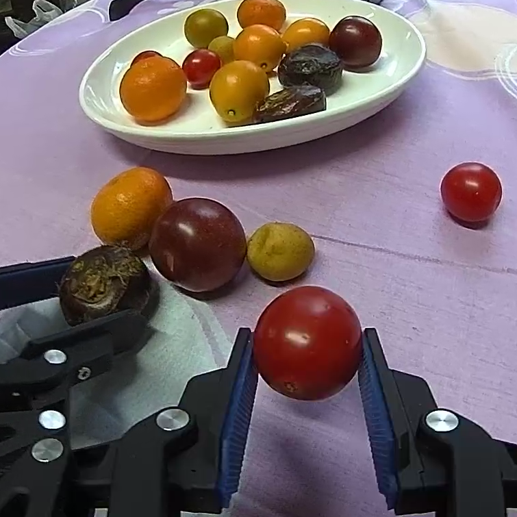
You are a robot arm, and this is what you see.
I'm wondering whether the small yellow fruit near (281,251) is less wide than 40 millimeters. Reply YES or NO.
YES
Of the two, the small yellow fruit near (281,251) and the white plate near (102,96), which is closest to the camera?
Should be the small yellow fruit.
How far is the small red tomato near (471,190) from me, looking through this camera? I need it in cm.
The depth is 18.9 centimeters.
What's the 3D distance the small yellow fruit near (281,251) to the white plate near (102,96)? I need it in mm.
Looks like 205 millimeters.
